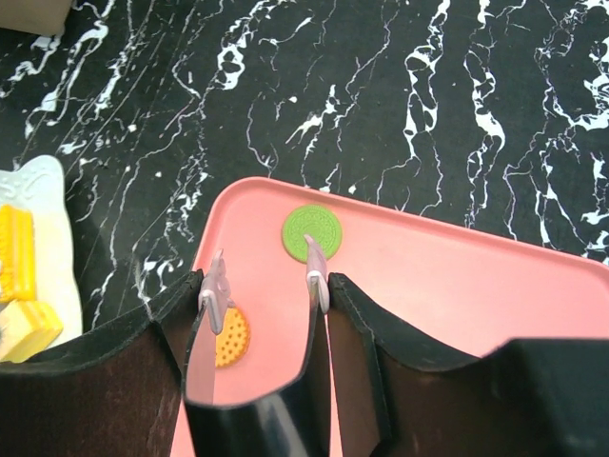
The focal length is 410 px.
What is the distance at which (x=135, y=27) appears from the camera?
0.36 m

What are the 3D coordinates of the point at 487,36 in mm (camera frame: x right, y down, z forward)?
(153, -160, 351)

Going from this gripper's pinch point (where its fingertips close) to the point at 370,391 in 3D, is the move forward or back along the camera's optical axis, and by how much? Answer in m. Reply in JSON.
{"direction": "back", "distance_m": 0.075}

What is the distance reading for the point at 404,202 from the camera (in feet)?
1.05

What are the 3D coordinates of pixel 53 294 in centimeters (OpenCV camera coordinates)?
(-18.7, 4.9, 29.7)

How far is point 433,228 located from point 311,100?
141 mm

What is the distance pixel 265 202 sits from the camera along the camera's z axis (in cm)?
31.8

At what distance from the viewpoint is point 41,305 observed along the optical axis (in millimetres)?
289

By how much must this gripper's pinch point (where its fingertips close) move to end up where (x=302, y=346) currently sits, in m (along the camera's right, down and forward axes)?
(0.013, 0.065, 0.147)

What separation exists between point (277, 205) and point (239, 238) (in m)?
0.04

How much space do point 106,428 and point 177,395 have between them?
0.137ft

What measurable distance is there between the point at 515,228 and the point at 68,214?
0.35m

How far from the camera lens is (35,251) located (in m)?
0.31

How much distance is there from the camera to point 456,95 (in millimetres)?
340

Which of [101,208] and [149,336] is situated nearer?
[149,336]

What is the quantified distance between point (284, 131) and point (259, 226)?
8.1cm

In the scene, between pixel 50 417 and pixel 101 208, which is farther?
pixel 101 208

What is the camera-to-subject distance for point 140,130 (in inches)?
13.29

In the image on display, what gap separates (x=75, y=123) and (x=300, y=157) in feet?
0.63

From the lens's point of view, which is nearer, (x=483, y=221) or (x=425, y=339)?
(x=425, y=339)

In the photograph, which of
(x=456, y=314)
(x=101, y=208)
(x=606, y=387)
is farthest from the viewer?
(x=101, y=208)

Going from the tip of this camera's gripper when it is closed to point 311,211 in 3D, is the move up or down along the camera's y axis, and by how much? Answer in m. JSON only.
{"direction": "up", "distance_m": 0.031}

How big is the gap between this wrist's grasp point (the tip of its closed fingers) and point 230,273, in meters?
0.16

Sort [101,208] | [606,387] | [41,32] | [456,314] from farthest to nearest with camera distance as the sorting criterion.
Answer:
[41,32] > [101,208] > [456,314] > [606,387]

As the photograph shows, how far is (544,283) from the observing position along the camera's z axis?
0.30 m

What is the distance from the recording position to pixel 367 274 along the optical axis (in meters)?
0.31

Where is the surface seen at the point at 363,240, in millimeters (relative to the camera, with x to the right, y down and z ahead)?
(43, 9, 311)
